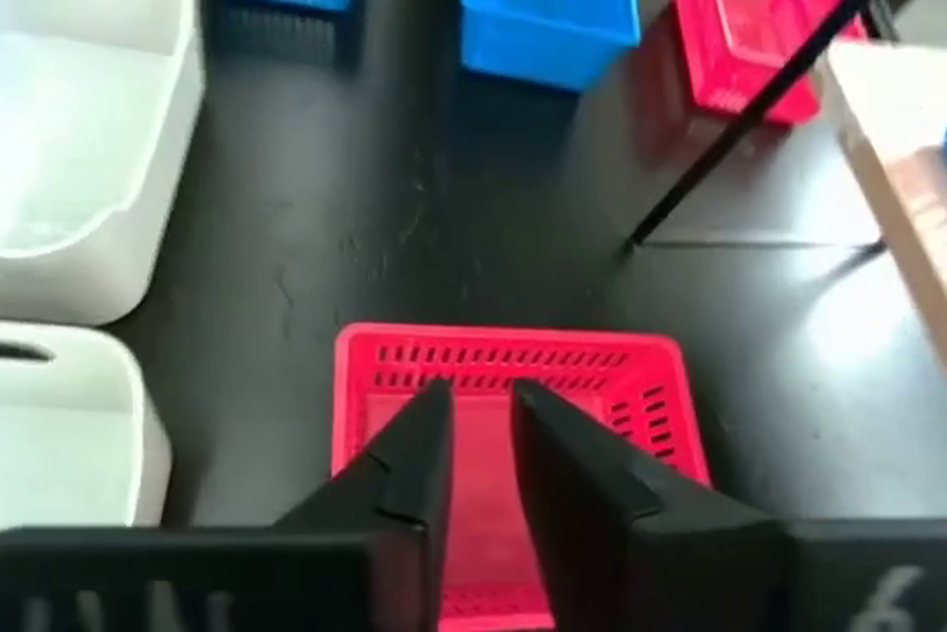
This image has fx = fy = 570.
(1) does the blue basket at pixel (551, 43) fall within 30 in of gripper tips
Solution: yes
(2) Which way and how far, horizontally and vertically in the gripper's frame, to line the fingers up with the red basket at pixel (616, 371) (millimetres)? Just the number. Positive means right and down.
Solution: [76, 71]
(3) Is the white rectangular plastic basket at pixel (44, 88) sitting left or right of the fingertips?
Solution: left
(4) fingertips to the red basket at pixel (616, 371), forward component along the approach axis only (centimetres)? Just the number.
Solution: 16.0
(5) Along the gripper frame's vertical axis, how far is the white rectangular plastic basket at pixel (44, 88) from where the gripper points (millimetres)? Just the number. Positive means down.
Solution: -63
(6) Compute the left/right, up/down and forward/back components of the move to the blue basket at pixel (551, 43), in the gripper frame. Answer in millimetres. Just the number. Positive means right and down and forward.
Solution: [62, -91, 318]
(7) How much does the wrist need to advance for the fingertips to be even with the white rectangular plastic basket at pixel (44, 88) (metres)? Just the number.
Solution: 0.256
